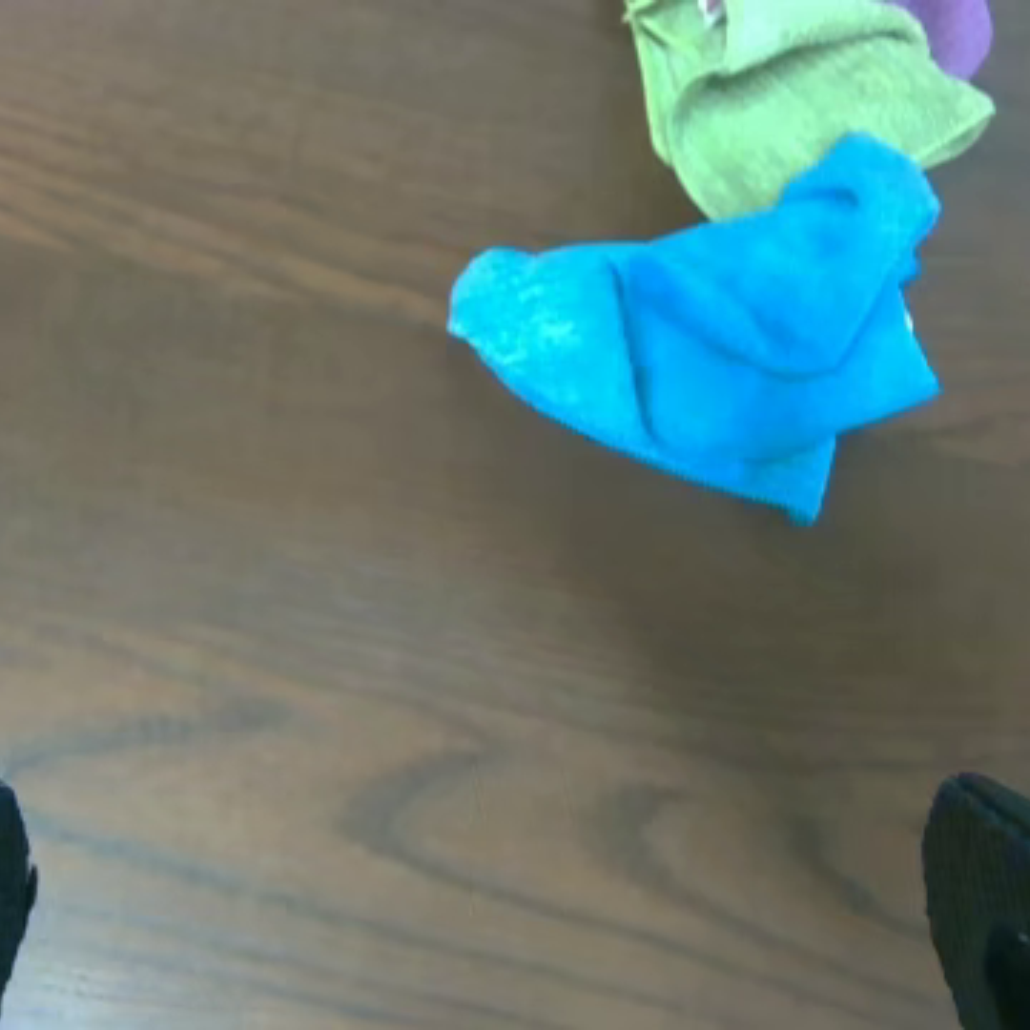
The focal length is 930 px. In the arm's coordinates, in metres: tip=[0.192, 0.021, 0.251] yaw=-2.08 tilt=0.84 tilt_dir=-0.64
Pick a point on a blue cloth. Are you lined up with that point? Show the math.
Blue cloth: pixel (713, 344)
Going straight down, the gripper lands at: (359, 892)
Offset right in the image ≈ 0.147 m
Offset up in the image ≈ 0.229 m
Image right, in the arm's axes = (cos(yaw), sin(yaw)) = (cos(-2.08), sin(-2.08)) = (-0.487, -0.873)
Image up, in the arm's axes = (-sin(yaw), cos(yaw)) = (0.873, -0.487)
Move = offset right × image right + offset up × image up = 0.147 × (-0.487, -0.873) + 0.229 × (0.873, -0.487) = (0.128, -0.240) m
New position = tip + move = (0.192, 0.021) + (0.128, -0.240) = (0.320, -0.219) m
Distance to move = √(0.128² + (-0.240)²) = 0.272 m
Lined up (within 0.02 m)? 0.272 ≥ 0.02, so no
